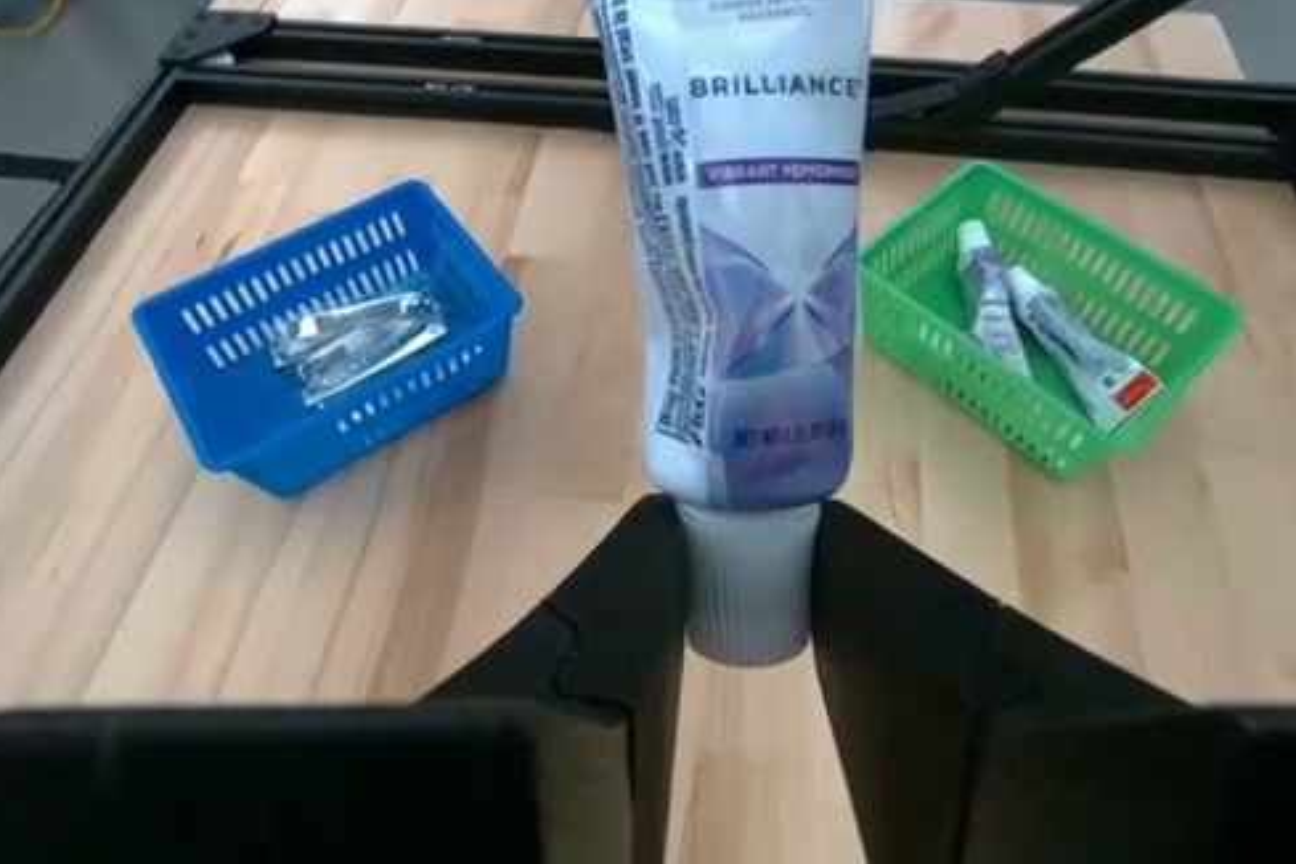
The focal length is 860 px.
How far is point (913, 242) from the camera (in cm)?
44.7
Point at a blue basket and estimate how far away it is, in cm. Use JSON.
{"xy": [393, 239], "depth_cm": 46.0}
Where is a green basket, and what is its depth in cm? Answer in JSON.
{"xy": [1143, 303], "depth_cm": 42.7}
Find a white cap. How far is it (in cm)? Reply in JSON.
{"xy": [754, 547], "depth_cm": 9.5}
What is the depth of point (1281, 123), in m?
0.538
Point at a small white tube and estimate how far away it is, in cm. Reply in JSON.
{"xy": [984, 295], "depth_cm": 44.6}
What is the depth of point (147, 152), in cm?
54.6
